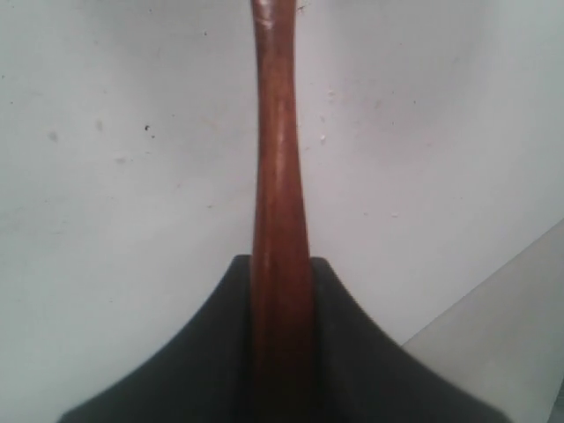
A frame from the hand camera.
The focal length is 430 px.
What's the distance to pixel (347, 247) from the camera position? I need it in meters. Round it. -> about 0.35 m
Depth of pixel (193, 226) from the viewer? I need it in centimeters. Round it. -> about 26 cm
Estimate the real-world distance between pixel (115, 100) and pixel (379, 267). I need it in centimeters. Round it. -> about 27 cm
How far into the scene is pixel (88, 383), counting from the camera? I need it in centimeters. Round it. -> about 27 cm
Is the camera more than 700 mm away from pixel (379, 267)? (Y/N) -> N
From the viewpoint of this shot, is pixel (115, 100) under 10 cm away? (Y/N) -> N
